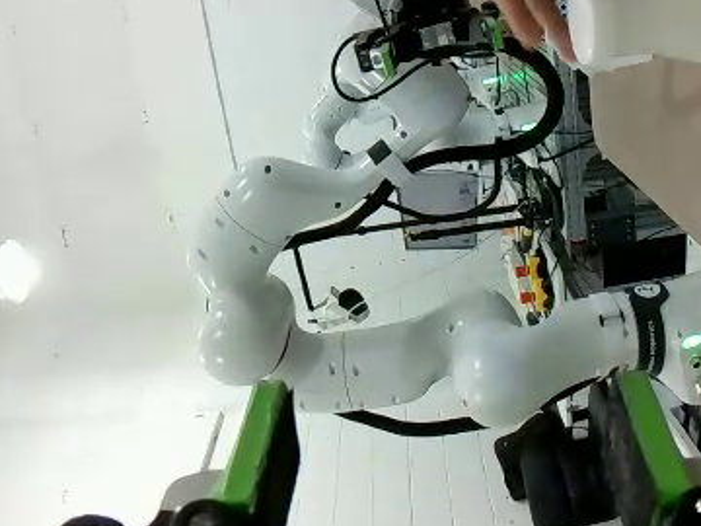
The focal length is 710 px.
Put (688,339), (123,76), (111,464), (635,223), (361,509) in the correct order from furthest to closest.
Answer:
(123,76) → (111,464) → (361,509) → (635,223) → (688,339)

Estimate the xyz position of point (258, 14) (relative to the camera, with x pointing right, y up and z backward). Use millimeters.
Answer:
(-631, 1612, -4387)

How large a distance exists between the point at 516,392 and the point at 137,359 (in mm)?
4060

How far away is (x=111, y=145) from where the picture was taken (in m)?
4.671

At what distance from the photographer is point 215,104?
4.602 metres

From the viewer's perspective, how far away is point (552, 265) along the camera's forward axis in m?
2.109

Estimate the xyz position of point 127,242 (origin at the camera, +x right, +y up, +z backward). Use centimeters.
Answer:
(-163.0, 13.2, -496.0)

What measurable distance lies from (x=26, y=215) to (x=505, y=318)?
470.7 centimetres

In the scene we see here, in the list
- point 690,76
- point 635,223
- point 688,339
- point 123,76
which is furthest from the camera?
point 123,76

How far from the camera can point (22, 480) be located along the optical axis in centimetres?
341.5

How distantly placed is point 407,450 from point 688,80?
9.168ft

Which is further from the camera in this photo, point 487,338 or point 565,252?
point 565,252

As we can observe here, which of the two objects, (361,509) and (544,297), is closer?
(544,297)

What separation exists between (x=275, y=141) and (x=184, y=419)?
1.968m

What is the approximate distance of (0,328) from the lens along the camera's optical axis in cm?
500.4

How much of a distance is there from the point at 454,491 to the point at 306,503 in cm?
63.7

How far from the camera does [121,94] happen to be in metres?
4.539

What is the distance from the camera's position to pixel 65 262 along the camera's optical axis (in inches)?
196.42

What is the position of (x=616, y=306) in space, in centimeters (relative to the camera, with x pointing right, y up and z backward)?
(34.6, -6.1, -87.4)

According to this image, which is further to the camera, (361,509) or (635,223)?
(361,509)

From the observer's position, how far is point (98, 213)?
15.952 ft

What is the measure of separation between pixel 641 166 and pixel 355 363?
437 millimetres

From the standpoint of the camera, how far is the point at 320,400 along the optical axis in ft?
2.981
